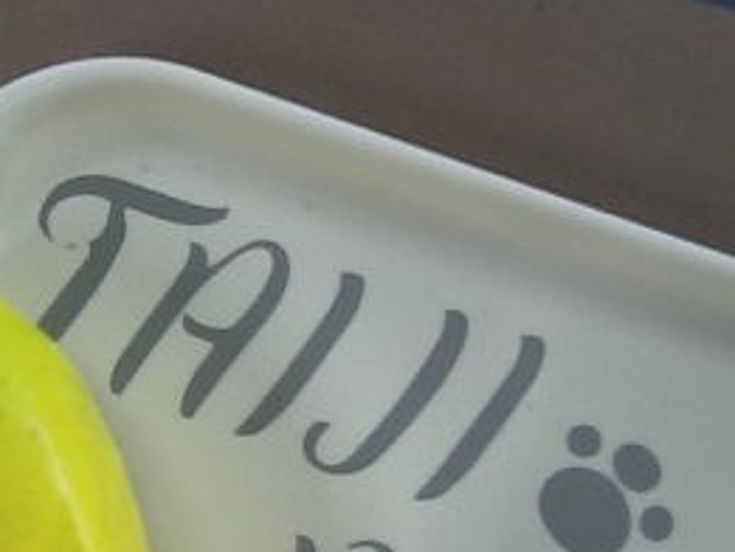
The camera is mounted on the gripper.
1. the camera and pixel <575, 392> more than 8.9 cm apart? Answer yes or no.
Yes.
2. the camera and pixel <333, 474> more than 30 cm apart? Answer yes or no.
No.
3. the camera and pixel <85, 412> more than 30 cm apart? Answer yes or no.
No.
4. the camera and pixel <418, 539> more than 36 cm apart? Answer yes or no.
No.
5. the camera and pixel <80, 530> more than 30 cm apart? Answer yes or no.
No.
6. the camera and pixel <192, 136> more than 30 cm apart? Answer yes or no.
No.
